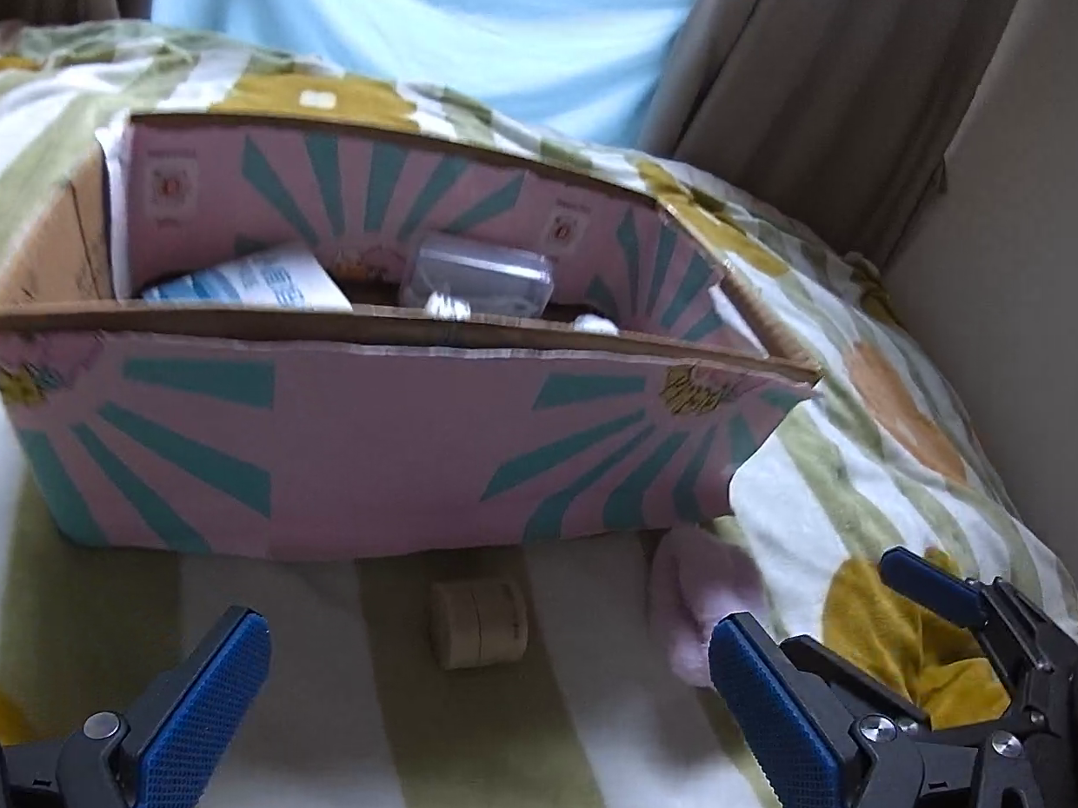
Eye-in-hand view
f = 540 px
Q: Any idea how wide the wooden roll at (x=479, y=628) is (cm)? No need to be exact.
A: about 3 cm
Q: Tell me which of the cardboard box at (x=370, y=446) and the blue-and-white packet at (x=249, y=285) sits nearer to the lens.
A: the cardboard box
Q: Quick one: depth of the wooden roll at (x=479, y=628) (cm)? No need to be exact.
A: about 18 cm
